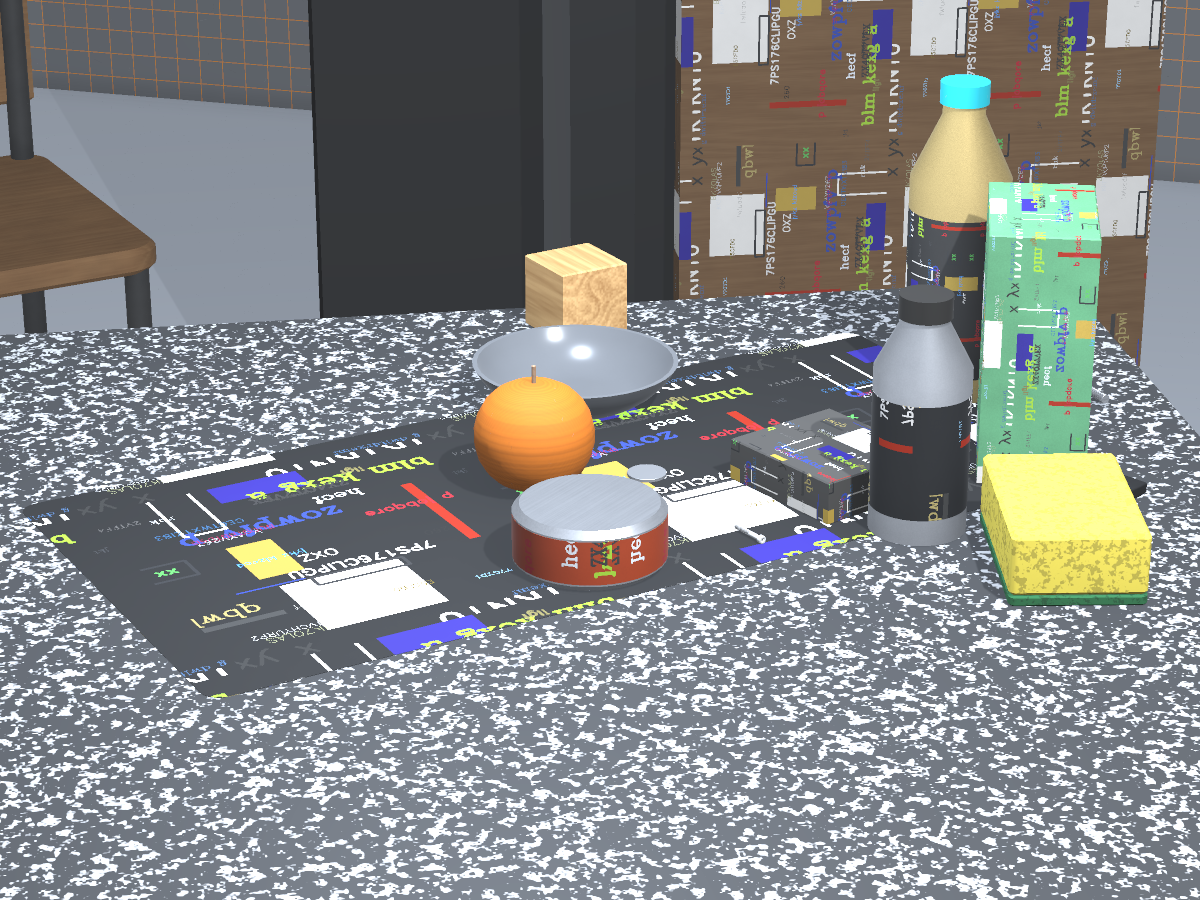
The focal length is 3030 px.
the cube near column 575, row 288 to the sponge near column 1064, row 530 dist ... 0.5 m
the sponge near column 1064, row 530 depth ... 1.6 m
3D dist the spot at pixel column 159, row 11 to the coin near column 646, row 473 ... 3.9 m
camera-to-cube near column 575, row 288 distance ... 1.9 m
the box near column 808, row 464 distance from viewpoint ... 1.7 m
sensor-to-spot at pixel column 983, row 842 distance ... 1.4 m
Distance (the spot at pixel column 838, row 644, the box near column 808, row 464) ... 0.2 m
the coin near column 646, row 473 depth ... 1.8 m
